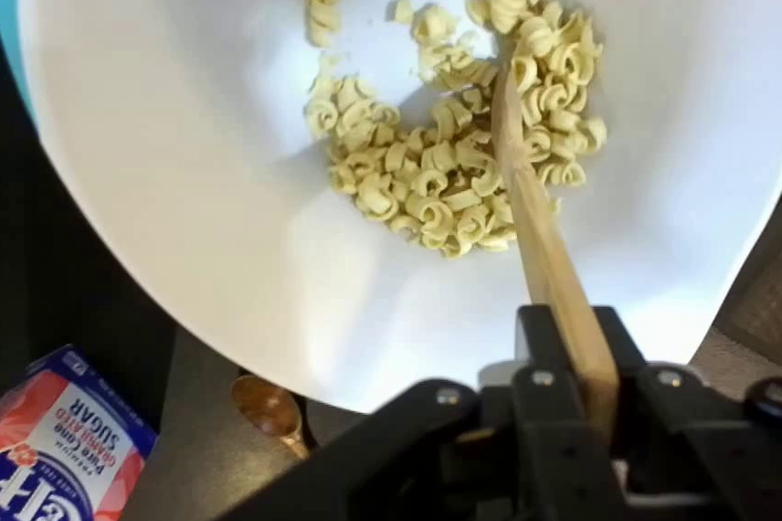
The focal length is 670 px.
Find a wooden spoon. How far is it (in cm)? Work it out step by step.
Pixel: (262, 399)
Edge pixels: (233, 383), (301, 429)
Span in the image = √((301 - 233)² + (429 - 383)²) = 82 px
Actual span ≈ 6.2 cm
Distance from the camera = focal length · actual span / span in the image = 670 · 6.2 / 82 = 50.7 cm
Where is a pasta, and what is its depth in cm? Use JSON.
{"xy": [417, 175], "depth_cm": 29.1}
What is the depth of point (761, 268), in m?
1.339
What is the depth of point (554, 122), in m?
0.281
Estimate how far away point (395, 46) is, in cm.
28.4
